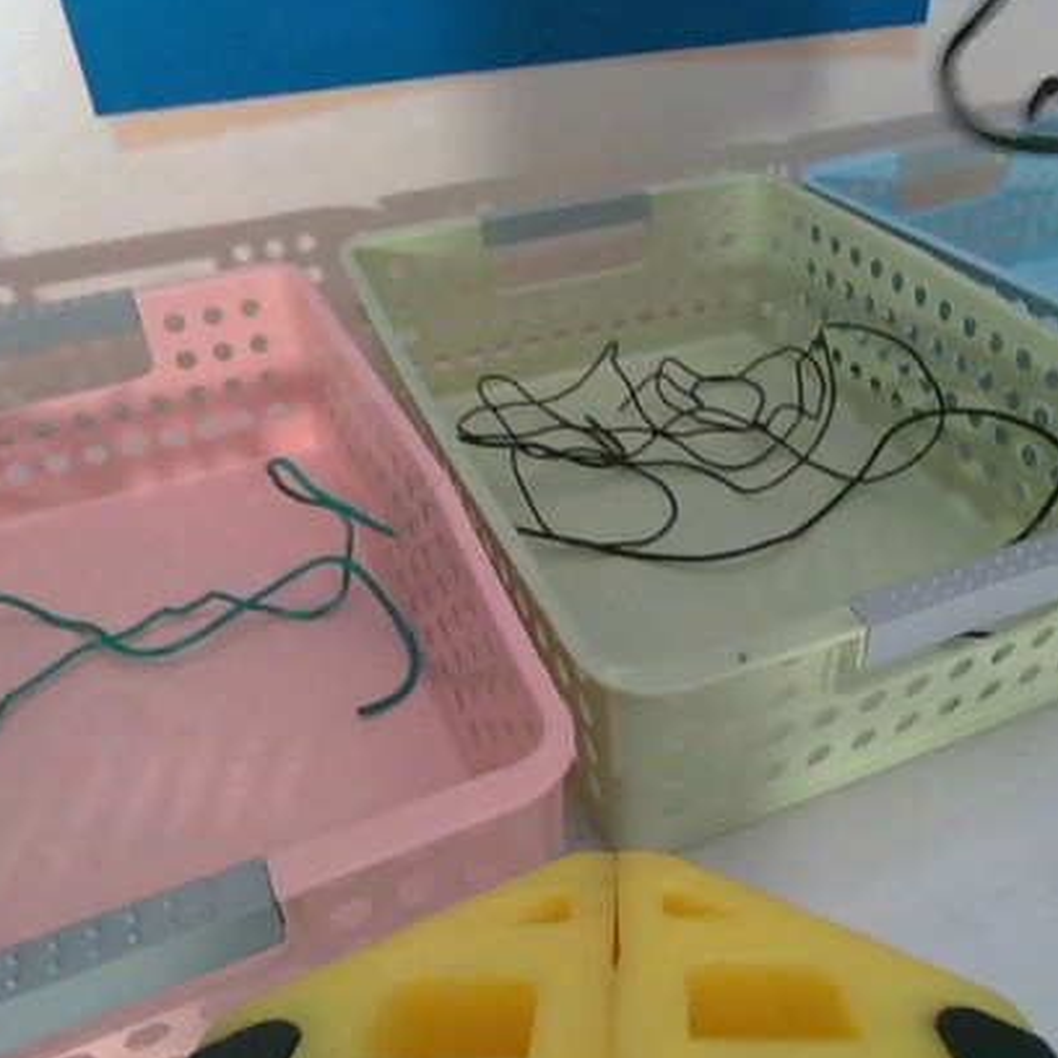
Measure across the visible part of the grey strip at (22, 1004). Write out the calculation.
Actual size: about 1.5 cm
Opposite edges: (3, 953), (35, 1038)
Apparent size = sqrt((35 - 3)^2 + (1038 - 953)^2) = 91 px
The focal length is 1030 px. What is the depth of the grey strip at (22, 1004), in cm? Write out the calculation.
Distance from the camera = focal length * actual size / apparent size = 1030 * 1.5 / 91 = 17.0 cm
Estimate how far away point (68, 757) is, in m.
0.310
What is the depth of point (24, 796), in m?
0.298
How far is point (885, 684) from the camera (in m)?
0.266
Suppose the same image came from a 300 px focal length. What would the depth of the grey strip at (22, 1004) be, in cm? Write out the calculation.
Distance from the camera = focal length * actual size / apparent size = 300 * 1.5 / 91 = 4.9 cm
